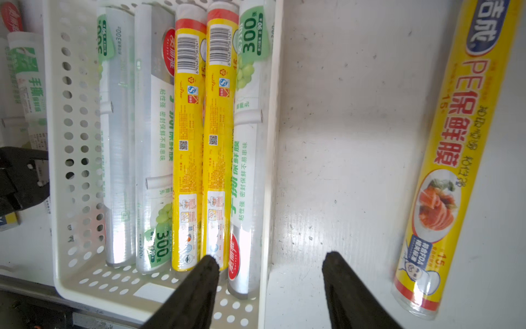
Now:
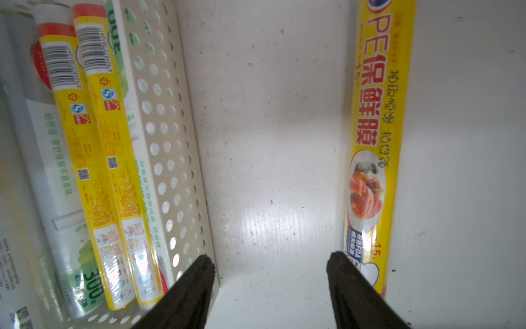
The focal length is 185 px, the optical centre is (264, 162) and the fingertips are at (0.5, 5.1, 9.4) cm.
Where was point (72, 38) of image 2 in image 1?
[202, 33]
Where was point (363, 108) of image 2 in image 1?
[447, 133]
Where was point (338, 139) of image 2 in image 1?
[409, 157]
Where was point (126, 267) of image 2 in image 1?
[196, 235]
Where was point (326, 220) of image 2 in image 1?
[384, 228]
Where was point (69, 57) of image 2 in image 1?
[196, 48]
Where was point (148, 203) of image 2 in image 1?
[241, 179]
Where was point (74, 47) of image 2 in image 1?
[201, 40]
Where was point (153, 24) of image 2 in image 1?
[276, 34]
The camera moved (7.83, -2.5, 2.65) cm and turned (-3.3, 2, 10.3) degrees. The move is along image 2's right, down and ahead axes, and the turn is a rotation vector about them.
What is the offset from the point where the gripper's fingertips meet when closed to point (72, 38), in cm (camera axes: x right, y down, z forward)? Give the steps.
Match in image 1: (202, 33)
Lens distortion: small
With the camera's turn undone = (202, 33) rotated by (3.3, -2, -10.3) degrees = (168, 29)
Parallax in x = 168 − 72 = 96 px
Pixels from centre = 168 − 264 = -96 px
Depth = (focal length × move right − pixels from centre × move ahead) / parallax = (185 × 7.83 − (-96) × 2.65) / 96 = (1448.55 − (-254.4)) / 96 = 1702.95 / 96 = 17.7 cm
Right of the camera ≈ -18.5 cm
Down from the camera ≈ -11.2 cm
Offset = (right, down, depth) − fingertips = (-18.5, -11.2, 17.7) − (0.5, 5.1, 9.4) = (-19.0, -16.3, 8.3) cm
Would the fingertips close on that exact spot? no
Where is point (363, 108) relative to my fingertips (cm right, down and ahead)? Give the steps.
Match in image 1: (447, 133)
Lens distortion: small
With the camera's turn undone = (447, 133) rotated by (3.3, -2, -10.3) degrees = (429, 92)
Parallax in x = 429 − 363 = 66 px
Pixels from centre = 429 − 264 = 165 px
Depth = (focal length × move right − pixels from centre × move ahead) / parallax = (185 × 7.83 − 165 × 2.65) / 66 = (1448.55 − 437.25) / 66 = 1011.3 / 66 = 15.3 cm
Right of the camera ≈ 8.2 cm
Down from the camera ≈ -4.2 cm
Offset = (right, down, depth) − fingertips = (8.2, -4.2, 15.3) − (0.5, 5.1, 9.4) = (7.7, -9.3, 5.9) cm
Would the fingertips close on that exact spot? no
